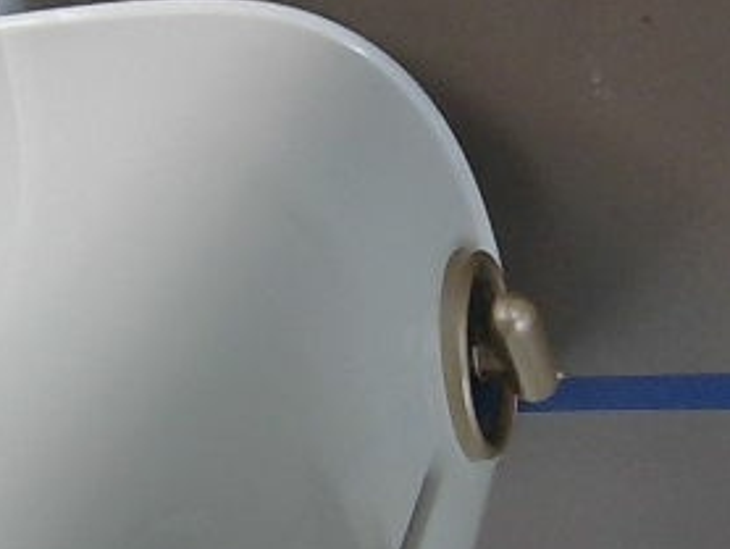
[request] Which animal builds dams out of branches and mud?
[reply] Beavers build dams out of branches and mud.
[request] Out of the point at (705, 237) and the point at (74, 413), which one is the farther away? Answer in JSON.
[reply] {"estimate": "point at (705, 237)"}
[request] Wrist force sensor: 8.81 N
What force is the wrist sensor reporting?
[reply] The wrist force sensor reads 8.81 N.
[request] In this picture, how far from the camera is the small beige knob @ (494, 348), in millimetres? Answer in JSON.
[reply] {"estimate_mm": 222}
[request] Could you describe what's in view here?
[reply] A large, glossy white curved object fills the left side of the view, with an oval, brownish metallic fitting on its right edge. A blue strip runs from behind the fitting to the right, across a plain grey-brown surface.
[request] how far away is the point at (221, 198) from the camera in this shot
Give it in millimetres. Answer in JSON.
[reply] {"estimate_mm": 178}
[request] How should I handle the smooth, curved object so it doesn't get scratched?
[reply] Gently, with a soft grip.
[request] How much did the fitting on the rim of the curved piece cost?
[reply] Can't tell from the photo.
